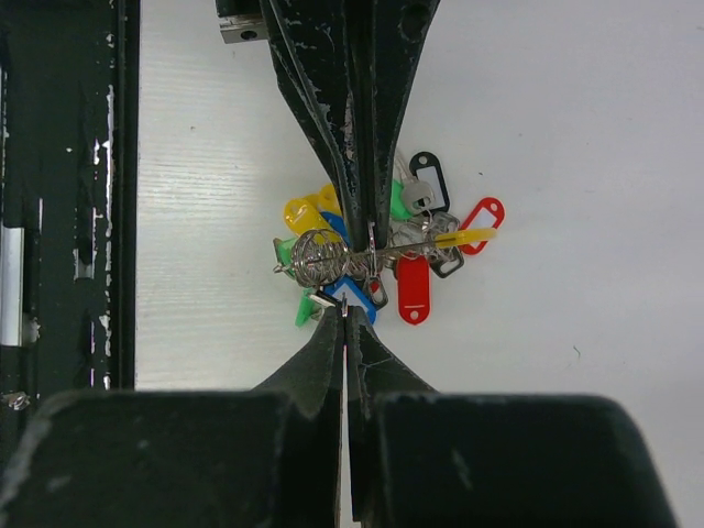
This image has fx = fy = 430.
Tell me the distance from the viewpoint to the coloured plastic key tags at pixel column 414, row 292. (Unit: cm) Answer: The camera is 29.2 cm from the coloured plastic key tags at pixel column 414, row 292.
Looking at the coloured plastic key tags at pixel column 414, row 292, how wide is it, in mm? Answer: I'd estimate 22 mm.
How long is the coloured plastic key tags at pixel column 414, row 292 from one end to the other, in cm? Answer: 4.5 cm end to end.
